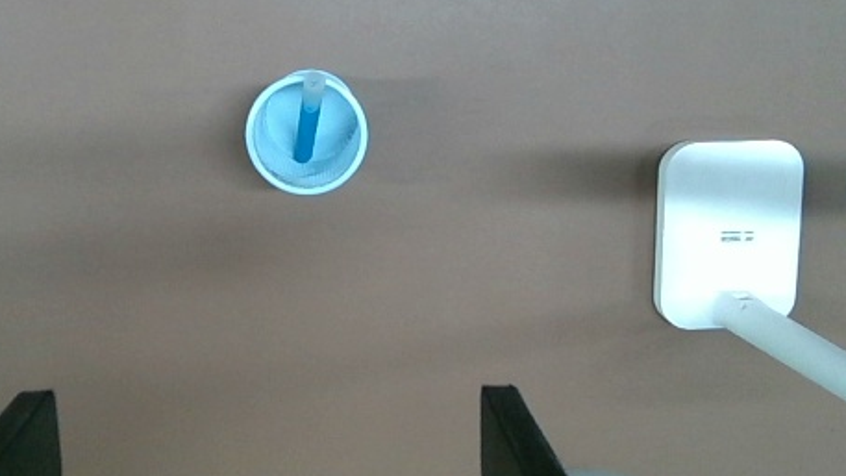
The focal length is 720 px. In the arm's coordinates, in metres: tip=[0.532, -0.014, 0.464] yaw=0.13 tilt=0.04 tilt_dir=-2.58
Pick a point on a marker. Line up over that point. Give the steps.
Marker: pixel (308, 123)
Going straight down, the gripper lands at: (319, 137)
Gap right in the image ≈ -0.008 m
Gap up in the image ≈ 0.014 m
Image right, in the arm's axes = (cos(yaw), sin(yaw)) = (cos(0.13), sin(0.13)) = (0.992, 0.130)
Image up, in the arm's axes = (-sin(yaw), cos(yaw)) = (-0.130, 0.992)
Move = gap right * image right + gap up * image up = -0.008 * (0.992, 0.130) + 0.014 * (-0.130, 0.992) = (-0.010, 0.013) m
New position = tip + move = (0.532, -0.014) + (-0.010, 0.013) = (0.522, -0.001) m
Length of the move = sqrt((-0.010)^2 + 0.013^2) = 0.016 m
Lined up already (within 0.02 m)? 0.016 < 0.02, so yes
